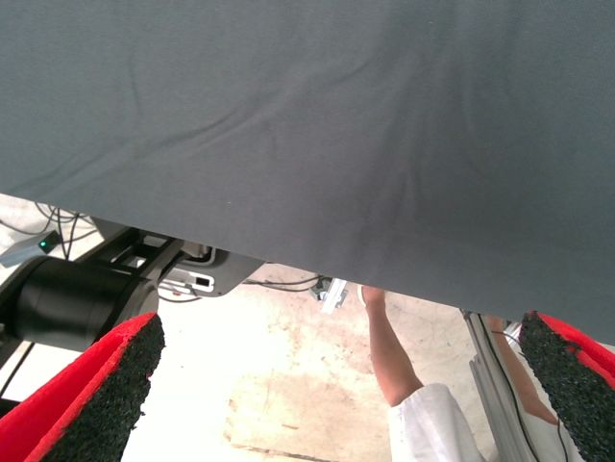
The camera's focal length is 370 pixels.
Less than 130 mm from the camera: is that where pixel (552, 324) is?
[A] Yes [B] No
[A] Yes
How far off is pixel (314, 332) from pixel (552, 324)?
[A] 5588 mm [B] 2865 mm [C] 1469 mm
[C] 1469 mm
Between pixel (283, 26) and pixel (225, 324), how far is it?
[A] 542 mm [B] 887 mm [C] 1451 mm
[C] 1451 mm
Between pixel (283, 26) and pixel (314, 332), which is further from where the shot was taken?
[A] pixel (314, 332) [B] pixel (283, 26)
[A] pixel (314, 332)
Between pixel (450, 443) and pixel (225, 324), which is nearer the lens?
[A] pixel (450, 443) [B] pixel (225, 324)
[A] pixel (450, 443)
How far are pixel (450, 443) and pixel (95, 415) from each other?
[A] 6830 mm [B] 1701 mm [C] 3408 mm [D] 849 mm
[D] 849 mm
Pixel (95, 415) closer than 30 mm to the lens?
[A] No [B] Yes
[A] No
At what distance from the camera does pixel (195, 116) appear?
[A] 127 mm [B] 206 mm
[B] 206 mm
